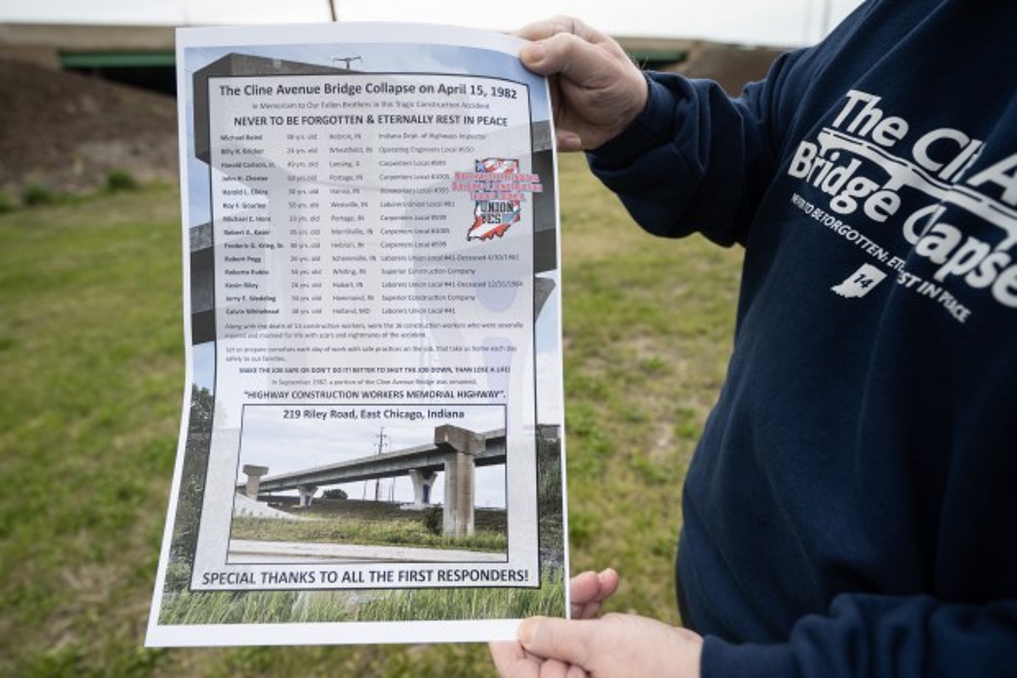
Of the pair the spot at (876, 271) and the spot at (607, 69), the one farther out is the spot at (607, 69).
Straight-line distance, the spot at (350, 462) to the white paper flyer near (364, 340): three inches.
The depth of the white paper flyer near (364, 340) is twenty inches.
